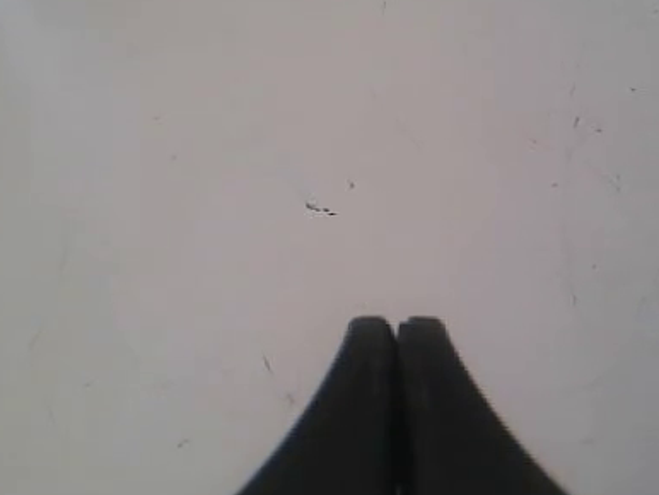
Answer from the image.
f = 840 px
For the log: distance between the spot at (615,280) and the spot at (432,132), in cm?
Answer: 10.2 cm
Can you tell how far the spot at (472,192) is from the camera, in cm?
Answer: 31.5 cm
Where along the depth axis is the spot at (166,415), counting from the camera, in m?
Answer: 0.280 m
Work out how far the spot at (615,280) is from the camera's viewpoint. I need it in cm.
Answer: 27.6 cm
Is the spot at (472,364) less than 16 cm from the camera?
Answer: No
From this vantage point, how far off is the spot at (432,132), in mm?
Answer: 341 mm
